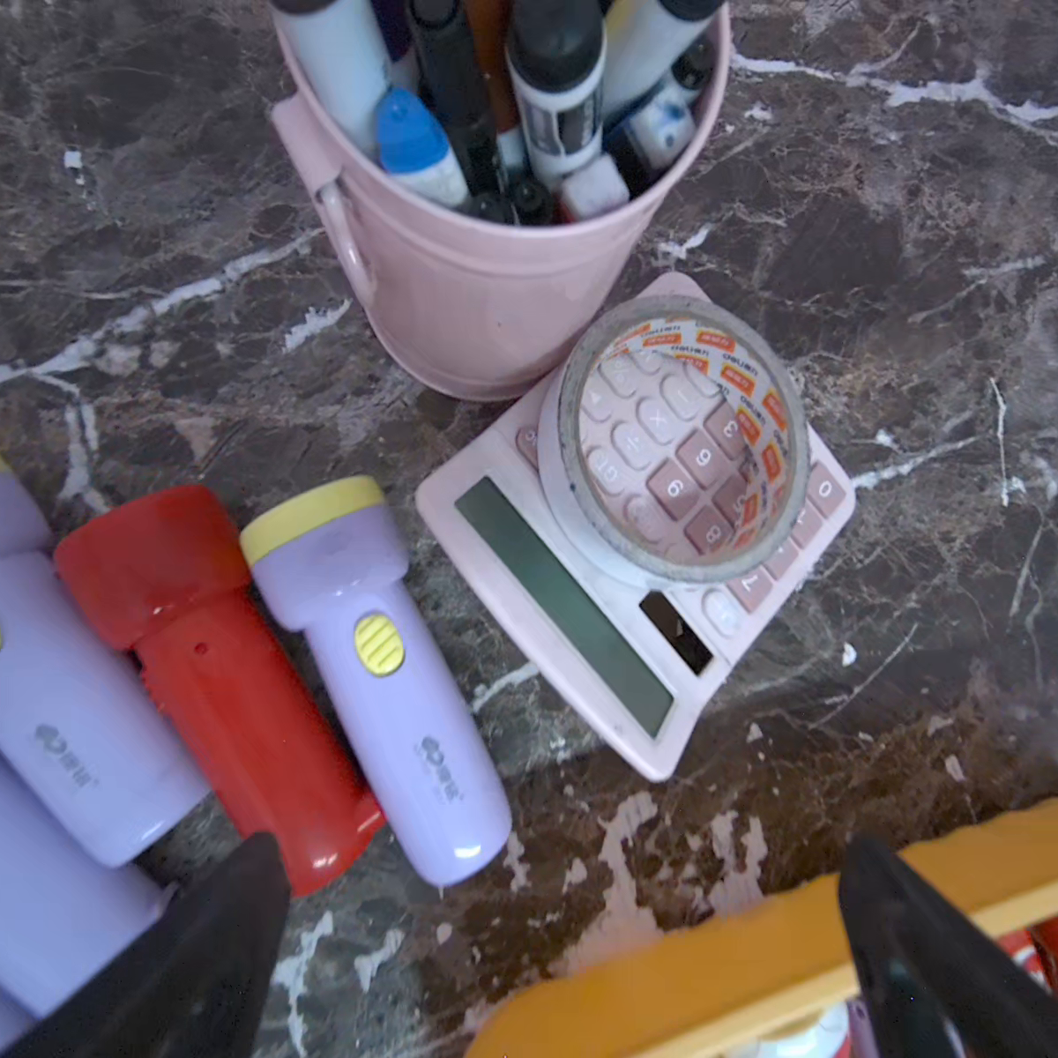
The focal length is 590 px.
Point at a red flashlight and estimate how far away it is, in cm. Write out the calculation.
Position in the image: (152, 567)
Edge pixels: (119, 507), (349, 866)
Size in pixels = sqrt((349 - 119)^2 + (866 - 507)^2) = 426 px
Actual size: about 12.0 cm
Depth = focal length * actual size / size in pixels = 590 * 12.0 / 426 = 16.6 cm
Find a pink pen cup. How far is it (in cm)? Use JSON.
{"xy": [482, 295], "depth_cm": 14.3}
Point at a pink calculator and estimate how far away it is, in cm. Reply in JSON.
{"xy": [635, 641], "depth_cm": 20.2}
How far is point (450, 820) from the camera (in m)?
0.180
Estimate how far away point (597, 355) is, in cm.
18.8
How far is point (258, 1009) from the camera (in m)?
0.086
